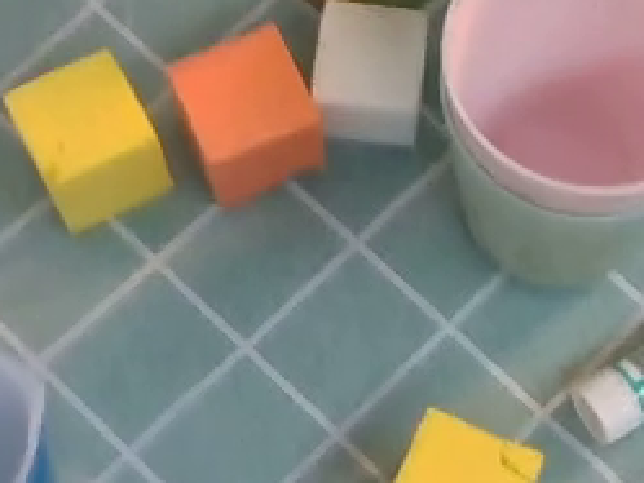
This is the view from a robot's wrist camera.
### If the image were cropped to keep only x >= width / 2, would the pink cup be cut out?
no

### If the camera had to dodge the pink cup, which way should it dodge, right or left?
left

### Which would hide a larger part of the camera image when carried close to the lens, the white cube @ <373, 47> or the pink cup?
the pink cup

